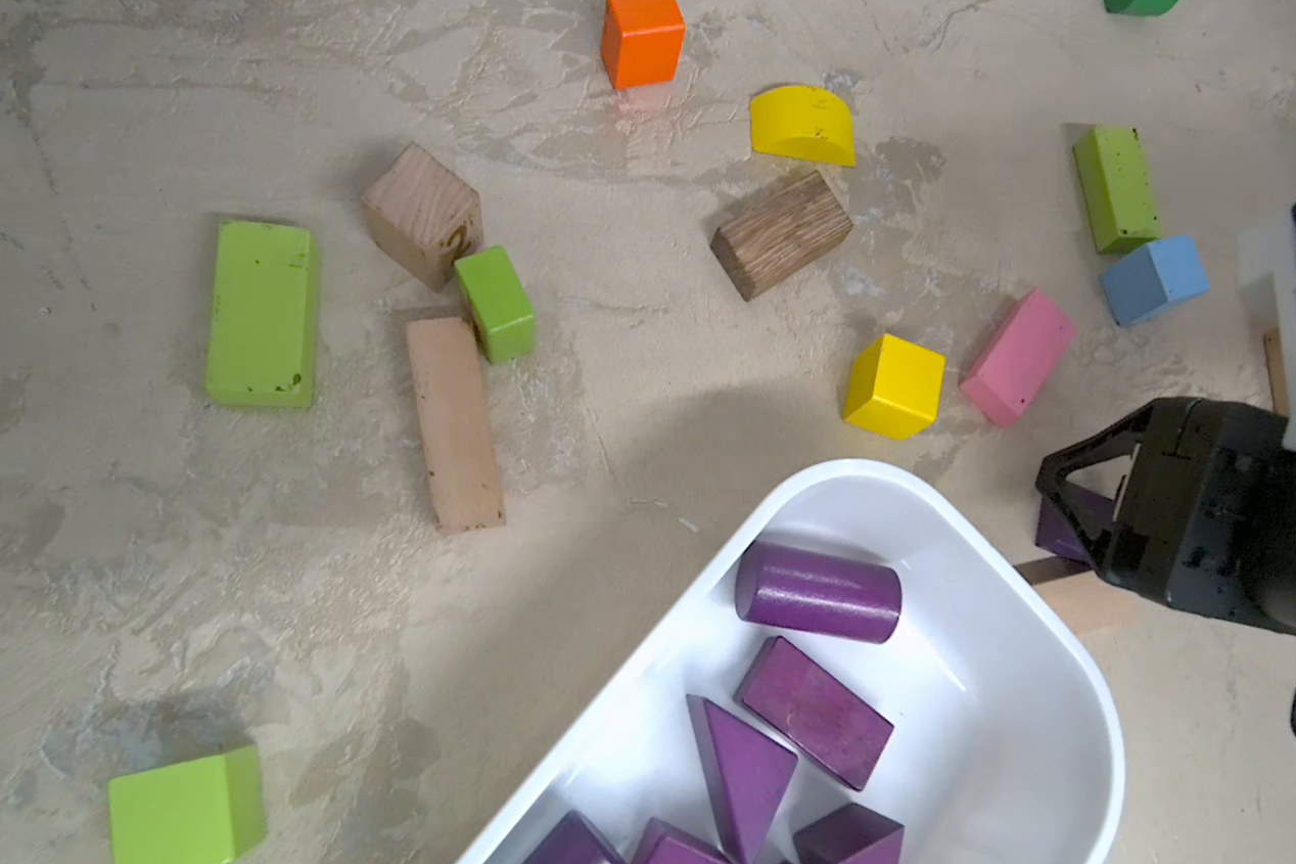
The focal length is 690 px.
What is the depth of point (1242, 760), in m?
0.33
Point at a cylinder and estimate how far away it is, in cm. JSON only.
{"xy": [802, 590], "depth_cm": 25.5}
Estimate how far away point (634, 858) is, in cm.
24.8
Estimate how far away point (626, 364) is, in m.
0.28
